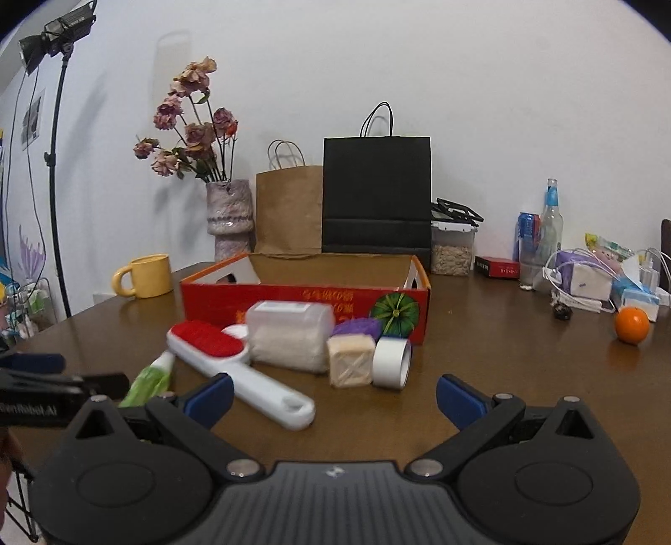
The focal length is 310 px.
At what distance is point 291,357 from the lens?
0.309 m

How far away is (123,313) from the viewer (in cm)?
48.6

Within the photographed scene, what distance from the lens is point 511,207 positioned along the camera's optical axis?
701 mm

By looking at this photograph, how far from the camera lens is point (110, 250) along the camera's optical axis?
1064mm

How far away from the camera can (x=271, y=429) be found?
0.232 m

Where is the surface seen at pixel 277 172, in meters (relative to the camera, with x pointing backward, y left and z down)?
(-0.775, 0.157, -0.346)

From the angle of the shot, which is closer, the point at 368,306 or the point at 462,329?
the point at 368,306

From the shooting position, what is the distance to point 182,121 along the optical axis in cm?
80.9

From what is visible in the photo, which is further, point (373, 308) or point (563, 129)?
point (563, 129)

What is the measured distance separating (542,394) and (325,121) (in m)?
0.796

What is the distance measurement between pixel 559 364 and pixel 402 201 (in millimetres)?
488

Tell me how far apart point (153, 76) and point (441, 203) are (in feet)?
3.702

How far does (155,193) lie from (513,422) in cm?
118.6

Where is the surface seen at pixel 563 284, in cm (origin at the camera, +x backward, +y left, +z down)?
(-49.9, -45.0, -3.5)

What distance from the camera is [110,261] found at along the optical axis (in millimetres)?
1080

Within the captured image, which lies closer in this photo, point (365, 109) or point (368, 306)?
point (368, 306)

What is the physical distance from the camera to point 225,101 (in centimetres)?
77.7

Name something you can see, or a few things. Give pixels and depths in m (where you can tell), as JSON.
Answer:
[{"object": "light stand", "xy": [54, 167]}, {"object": "white tape roll", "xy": [392, 362], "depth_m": 0.265}, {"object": "yellow mug", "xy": [144, 274], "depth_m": 0.553}, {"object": "green spray bottle", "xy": [146, 381], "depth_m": 0.234}, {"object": "black bag", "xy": [377, 193], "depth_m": 0.673}, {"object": "flower vase", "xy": [228, 218], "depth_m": 0.770}]
